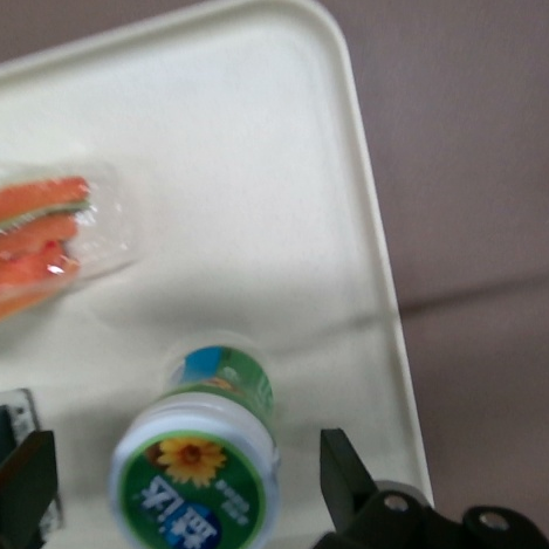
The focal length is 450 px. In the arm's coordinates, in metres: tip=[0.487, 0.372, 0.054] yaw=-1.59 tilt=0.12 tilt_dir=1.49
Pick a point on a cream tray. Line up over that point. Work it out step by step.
Cream tray: pixel (309, 173)
Going straight down, the gripper lands at: (192, 434)
Error right in the image ≈ 0.044 m
Error up in the image ≈ 0.093 m
Image right, in the arm's axes = (cos(yaw), sin(yaw)) = (cos(-1.59), sin(-1.59)) = (-0.019, -1.000)
Image up, in the arm's axes = (-sin(yaw), cos(yaw)) = (1.000, -0.019)
Move = error right × image right + error up × image up = 0.044 × (-0.019, -1.000) + 0.093 × (1.000, -0.019) = (0.092, -0.046) m
New position = tip + move = (0.487, 0.372) + (0.092, -0.046) = (0.579, 0.326) m
Length of the move = √(0.092² + (-0.046)²) = 0.103 m
Lined up before the move (within 0.02 m)? 0.103 ≥ 0.02, so no
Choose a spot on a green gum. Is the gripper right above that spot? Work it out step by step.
Green gum: pixel (196, 473)
Going straight down, the gripper lands at: (192, 434)
Error right in the image ≈ 0.005 m
Error up in the image ≈ -0.004 m
Image right, in the arm's axes = (cos(yaw), sin(yaw)) = (cos(-1.59), sin(-1.59)) = (-0.019, -1.000)
Image up, in the arm's axes = (-sin(yaw), cos(yaw)) = (1.000, -0.019)
Move = error right × image right + error up × image up = 0.005 × (-0.019, -1.000) + (-0.004) × (1.000, -0.019) = (-0.004, -0.005) m
New position = tip + move = (0.487, 0.372) + (-0.004, -0.005) = (0.483, 0.367) m
Length of the move = √((-0.004)² + (-0.005)²) = 0.006 m
Lined up (within 0.02 m)? 0.006 < 0.02, so yes
